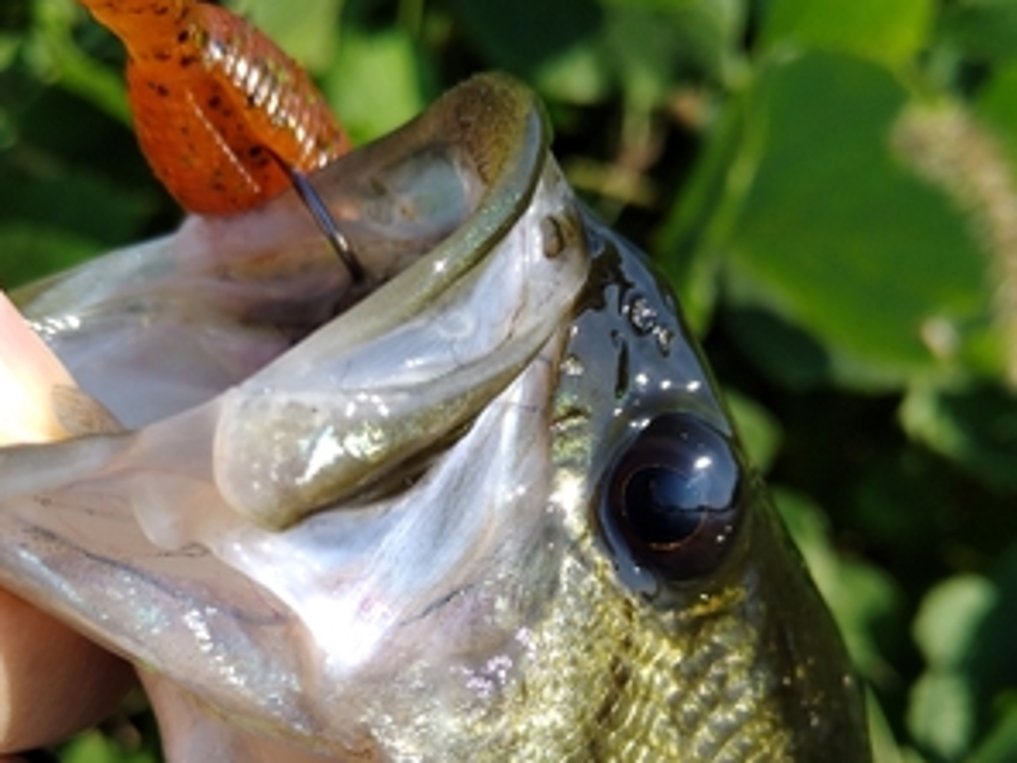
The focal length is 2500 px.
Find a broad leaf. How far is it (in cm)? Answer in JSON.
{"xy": [846, 214], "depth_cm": 40.9}
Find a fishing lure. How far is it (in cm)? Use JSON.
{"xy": [180, 39], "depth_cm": 22.8}
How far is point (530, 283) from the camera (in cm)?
23.1
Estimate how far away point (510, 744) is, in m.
0.244
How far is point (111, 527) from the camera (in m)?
0.226
